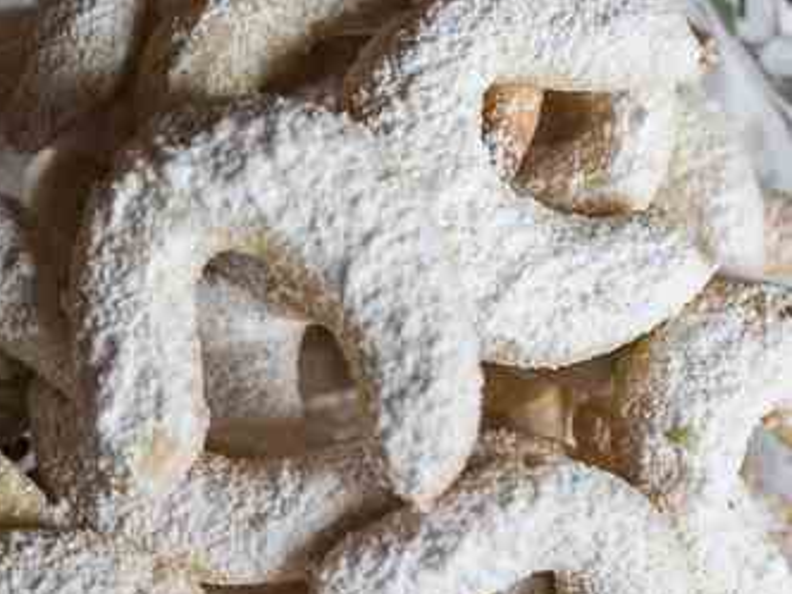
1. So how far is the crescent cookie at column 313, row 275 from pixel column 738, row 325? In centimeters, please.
about 6.0 cm
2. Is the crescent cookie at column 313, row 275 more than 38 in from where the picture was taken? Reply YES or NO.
NO
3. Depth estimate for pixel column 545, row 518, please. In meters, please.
about 0.468 m
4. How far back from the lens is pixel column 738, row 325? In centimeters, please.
about 48.2 cm
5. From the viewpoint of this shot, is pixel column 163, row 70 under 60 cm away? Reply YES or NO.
YES
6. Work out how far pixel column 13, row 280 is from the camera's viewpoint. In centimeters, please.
about 48.1 cm
